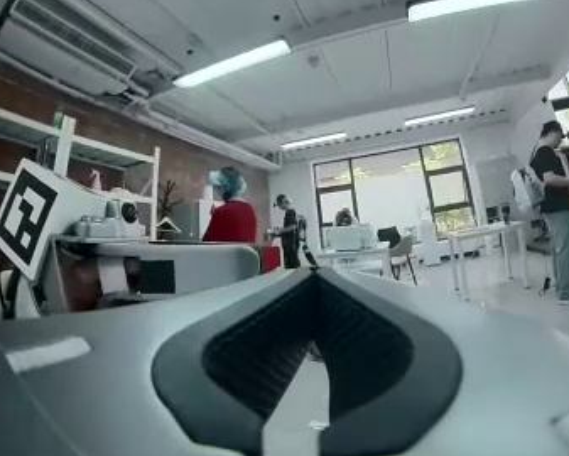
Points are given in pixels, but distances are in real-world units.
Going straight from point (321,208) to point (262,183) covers one hundred forty-four centimetres.
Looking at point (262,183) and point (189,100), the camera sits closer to point (189,100).
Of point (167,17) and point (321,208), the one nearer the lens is point (167,17).
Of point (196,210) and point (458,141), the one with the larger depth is point (458,141).
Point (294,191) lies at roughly five hundred eighty centimetres from the camera.
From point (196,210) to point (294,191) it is two hundred eighty-eight centimetres.
